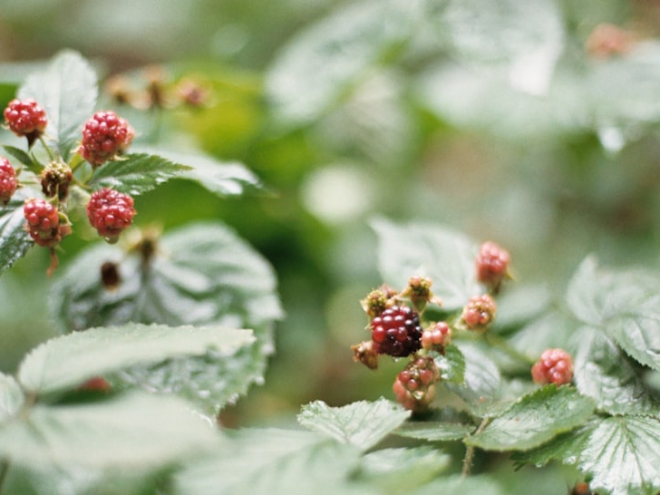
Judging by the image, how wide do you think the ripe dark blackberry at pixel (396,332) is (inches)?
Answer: 0.5 inches
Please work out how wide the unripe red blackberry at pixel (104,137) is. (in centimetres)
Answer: 1.2 centimetres
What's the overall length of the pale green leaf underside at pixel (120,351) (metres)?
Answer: 0.055 metres
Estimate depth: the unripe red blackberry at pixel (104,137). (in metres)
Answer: 0.248 metres
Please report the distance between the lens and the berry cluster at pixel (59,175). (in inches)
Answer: 9.8 inches
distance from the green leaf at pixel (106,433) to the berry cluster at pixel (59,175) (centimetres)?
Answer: 8.7 centimetres
